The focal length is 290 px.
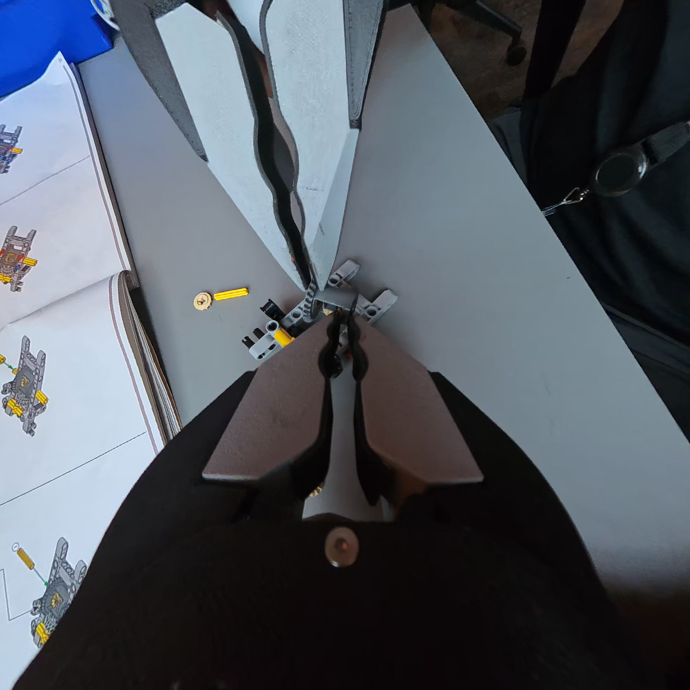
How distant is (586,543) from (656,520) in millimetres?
34

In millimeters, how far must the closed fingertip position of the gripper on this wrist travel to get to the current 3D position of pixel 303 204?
58

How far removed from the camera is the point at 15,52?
0.269 m

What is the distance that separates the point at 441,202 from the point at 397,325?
0.301 ft

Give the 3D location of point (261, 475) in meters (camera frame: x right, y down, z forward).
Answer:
(-0.019, 0.029, 0.065)

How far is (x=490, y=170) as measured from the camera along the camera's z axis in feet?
0.641

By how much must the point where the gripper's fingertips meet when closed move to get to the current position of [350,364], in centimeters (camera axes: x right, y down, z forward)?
(0.4, 2.7, 2.4)

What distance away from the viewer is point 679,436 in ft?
0.471

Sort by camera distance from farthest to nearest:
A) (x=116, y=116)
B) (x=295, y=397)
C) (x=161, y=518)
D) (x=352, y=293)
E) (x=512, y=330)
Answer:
(x=116, y=116) > (x=512, y=330) > (x=352, y=293) > (x=295, y=397) > (x=161, y=518)

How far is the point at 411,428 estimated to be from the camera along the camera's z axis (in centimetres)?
7.6

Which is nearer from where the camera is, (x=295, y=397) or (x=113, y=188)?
(x=295, y=397)

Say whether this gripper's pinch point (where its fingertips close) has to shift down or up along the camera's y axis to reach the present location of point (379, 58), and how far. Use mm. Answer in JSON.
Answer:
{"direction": "up", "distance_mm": 217}

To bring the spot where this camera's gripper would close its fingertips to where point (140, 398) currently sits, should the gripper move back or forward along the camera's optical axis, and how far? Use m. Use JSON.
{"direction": "forward", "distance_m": 0.022}

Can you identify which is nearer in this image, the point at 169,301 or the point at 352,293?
the point at 352,293

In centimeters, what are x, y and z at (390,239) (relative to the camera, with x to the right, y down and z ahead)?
(3.0, -7.1, 19.4)

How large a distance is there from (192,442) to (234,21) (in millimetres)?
134

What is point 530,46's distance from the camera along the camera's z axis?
1.056 metres

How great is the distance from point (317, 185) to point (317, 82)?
3.0cm

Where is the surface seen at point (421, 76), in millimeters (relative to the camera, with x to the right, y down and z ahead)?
(59, -208, 224)

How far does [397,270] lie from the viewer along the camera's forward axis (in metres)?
0.188

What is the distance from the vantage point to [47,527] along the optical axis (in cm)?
17.4

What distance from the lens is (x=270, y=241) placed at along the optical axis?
12.8 cm

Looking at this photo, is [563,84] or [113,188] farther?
[563,84]

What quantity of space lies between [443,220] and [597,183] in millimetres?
129

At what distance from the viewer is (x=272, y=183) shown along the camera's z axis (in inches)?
4.56

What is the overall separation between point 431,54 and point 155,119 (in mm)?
237

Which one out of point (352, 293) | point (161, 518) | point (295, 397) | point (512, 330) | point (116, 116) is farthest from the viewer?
point (116, 116)
